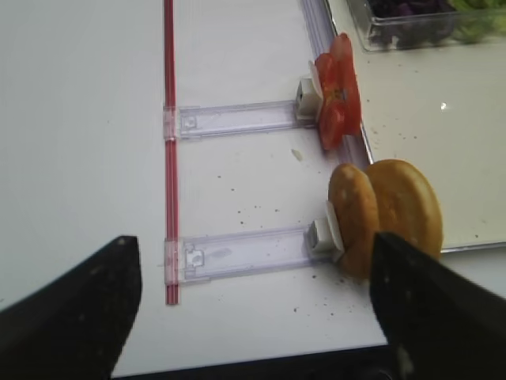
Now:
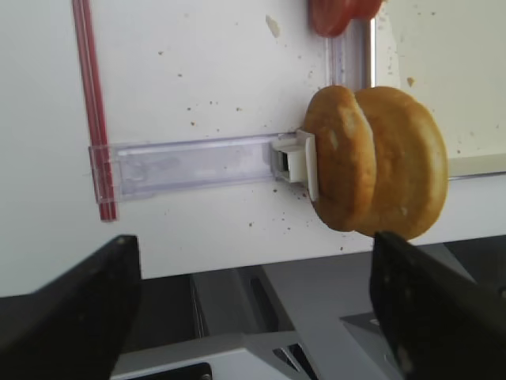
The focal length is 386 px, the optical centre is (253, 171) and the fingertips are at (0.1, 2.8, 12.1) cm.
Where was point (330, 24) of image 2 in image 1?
[331, 137]
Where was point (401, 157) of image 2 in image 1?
[399, 199]
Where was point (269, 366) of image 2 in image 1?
out of view
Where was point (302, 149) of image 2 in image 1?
[324, 215]
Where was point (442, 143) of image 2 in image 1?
[423, 176]
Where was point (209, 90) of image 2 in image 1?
[253, 198]
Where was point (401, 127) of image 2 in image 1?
[392, 177]
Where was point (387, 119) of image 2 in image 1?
[383, 178]
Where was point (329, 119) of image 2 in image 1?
[339, 184]
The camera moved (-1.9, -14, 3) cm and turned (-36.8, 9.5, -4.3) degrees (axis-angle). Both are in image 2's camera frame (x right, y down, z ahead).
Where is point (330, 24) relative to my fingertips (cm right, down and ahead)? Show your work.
Same point in image 1: (331, 137)
Lens distortion: small
With the camera's turn undone = (331, 137) rotated by (36.8, -9.5, 4.3) degrees = (292, -163)
Shift in y = -163 - 24 = -187 px
Pixels from centre = -163 - 171 = -334 px
Depth = (focal length × move down - pixels from centre × move ahead) / shift = (386 × (-14) - (-334) × 3) / (-187) = (-5404 - (-1002)) / (-187) = -4402 / (-187) = 23.5 cm
Right of the camera ≈ 4.6 cm
Down from the camera ≈ -8.8 cm
Offset = (right, down, depth) - fingertips = (4.6, -8.8, 23.5) - (0.1, 2.8, 12.1) = (4.5, -11.6, 11.4) cm
Between the fingers? no
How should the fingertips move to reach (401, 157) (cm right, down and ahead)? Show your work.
Same point in image 1: (399, 199)
Lens distortion: small
With the camera's turn undone = (399, 199) rotated by (36.8, -9.5, 4.3) degrees = (353, -60)
Shift in y = -60 - 157 = -217 px
Pixels from centre = -60 - 171 = -231 px
Depth = (focal length × move down - pixels from centre × move ahead) / shift = (386 × (-14) - (-231) × 3) / (-217) = (-5404 - (-693)) / (-217) = -4711 / (-217) = 21.7 cm
Right of the camera = (x - centre x) × depth / focal length = (401 - 253) × 21.7 / 386 = 8.3 cm
Down from the camera = (y - centre y) × depth / focal length = (157 - 171) × 21.7 / 386 = -0.8 cm
Offset = (right, down, depth) - fingertips = (8.3, -0.8, 21.7) - (0.1, 2.8, 12.1) = (8.2, -3.6, 9.6) cm
Between the fingers? no
